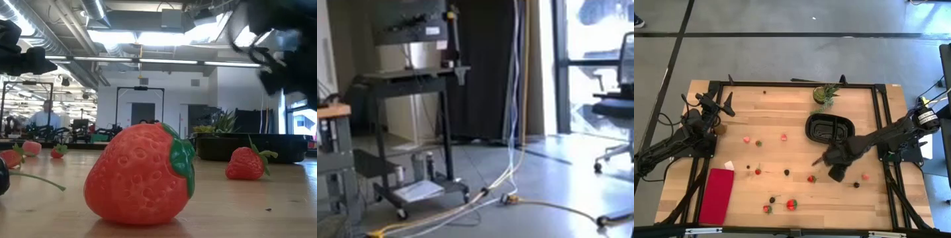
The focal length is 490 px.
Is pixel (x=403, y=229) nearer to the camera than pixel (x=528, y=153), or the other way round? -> pixel (x=403, y=229)
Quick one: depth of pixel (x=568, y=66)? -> 4.55 metres
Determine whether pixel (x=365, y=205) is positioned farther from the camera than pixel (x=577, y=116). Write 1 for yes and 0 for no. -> 0
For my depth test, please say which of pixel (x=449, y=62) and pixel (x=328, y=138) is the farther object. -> pixel (x=449, y=62)
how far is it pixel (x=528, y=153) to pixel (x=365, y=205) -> 1.59 metres
